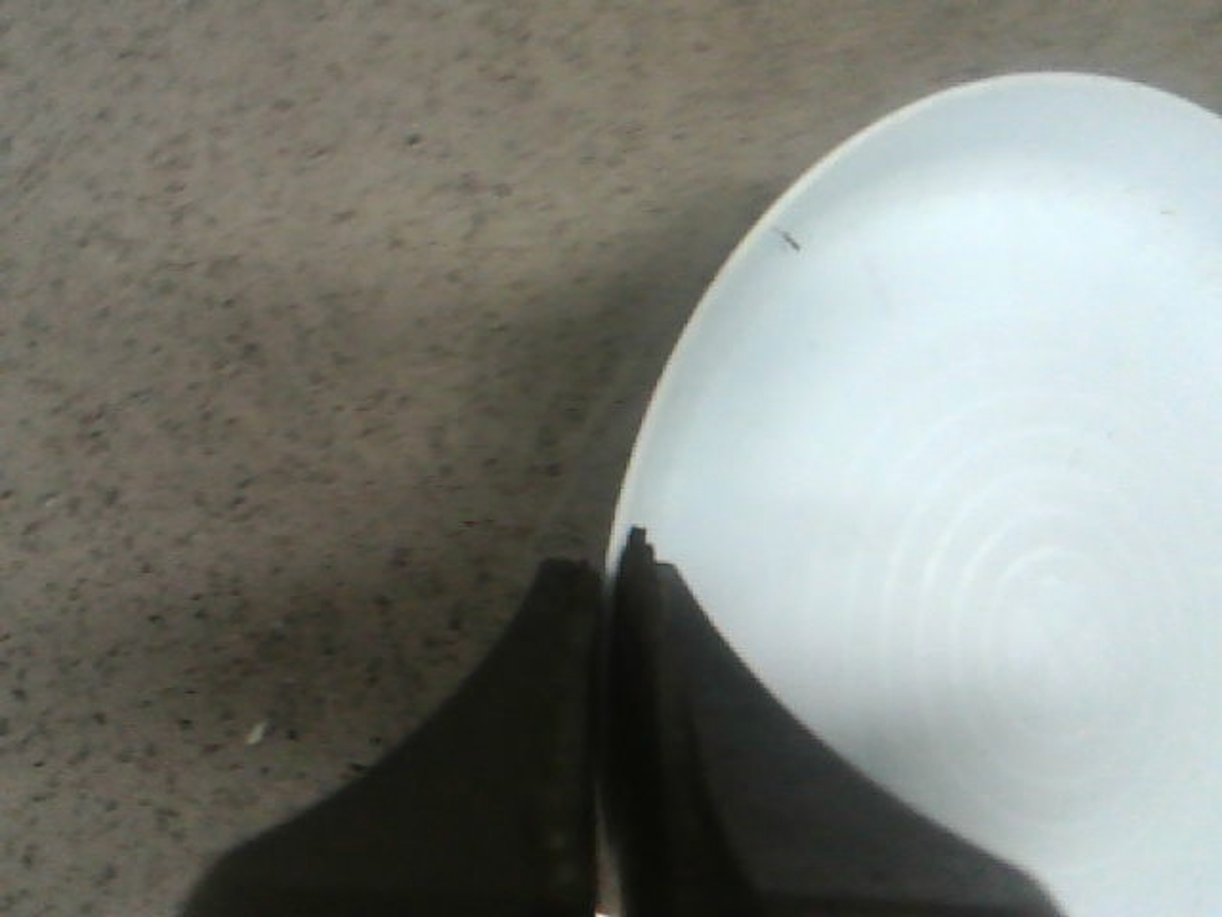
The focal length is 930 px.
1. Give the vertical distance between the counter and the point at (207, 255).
roughly 0.0 inches
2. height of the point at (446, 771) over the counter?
roughly 5.0 inches
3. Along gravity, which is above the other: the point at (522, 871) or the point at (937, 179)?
the point at (522, 871)
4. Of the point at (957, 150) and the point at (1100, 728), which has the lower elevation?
the point at (1100, 728)
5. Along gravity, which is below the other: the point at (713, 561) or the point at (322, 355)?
the point at (322, 355)
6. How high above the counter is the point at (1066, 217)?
roughly 2.3 inches
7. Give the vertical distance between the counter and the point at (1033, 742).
roughly 1.6 inches
